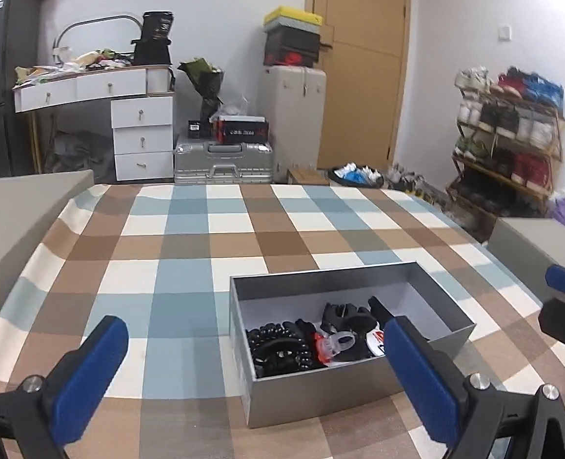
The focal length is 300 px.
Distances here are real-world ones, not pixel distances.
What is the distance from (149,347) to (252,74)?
199.7cm

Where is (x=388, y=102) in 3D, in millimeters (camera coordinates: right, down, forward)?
(888, -1036, 2209)

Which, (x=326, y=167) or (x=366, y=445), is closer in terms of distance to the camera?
(x=366, y=445)

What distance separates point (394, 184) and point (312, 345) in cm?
198.2

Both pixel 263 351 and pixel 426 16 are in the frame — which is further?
pixel 426 16

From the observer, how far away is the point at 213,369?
0.218 m

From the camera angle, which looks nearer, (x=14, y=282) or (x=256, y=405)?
(x=256, y=405)

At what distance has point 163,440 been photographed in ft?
0.503

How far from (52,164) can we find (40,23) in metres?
1.101

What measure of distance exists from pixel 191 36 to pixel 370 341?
204.3 cm

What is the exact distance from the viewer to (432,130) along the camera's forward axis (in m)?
2.029

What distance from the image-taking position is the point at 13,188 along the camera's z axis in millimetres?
379

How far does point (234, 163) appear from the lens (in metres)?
1.390

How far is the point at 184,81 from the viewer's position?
1.697 metres

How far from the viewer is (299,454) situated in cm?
16.0

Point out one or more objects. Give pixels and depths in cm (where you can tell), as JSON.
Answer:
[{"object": "checked tablecloth", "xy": [176, 253], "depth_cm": 35.8}, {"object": "black bead bracelet", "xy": [279, 348]}, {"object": "grey box", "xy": [352, 395], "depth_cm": 18.4}]

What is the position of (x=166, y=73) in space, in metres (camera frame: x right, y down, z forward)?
(-0.606, -0.844, 1.371)

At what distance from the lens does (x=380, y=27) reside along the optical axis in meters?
1.888
